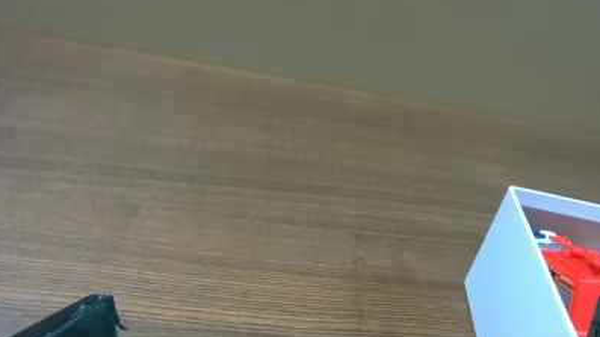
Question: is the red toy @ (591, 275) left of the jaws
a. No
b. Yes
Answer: a

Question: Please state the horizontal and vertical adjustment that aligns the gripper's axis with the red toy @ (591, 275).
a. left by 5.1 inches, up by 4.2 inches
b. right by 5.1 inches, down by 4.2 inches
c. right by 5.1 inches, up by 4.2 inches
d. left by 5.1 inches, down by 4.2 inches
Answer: b

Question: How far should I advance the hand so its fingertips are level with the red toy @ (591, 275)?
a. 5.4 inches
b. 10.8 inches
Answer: a

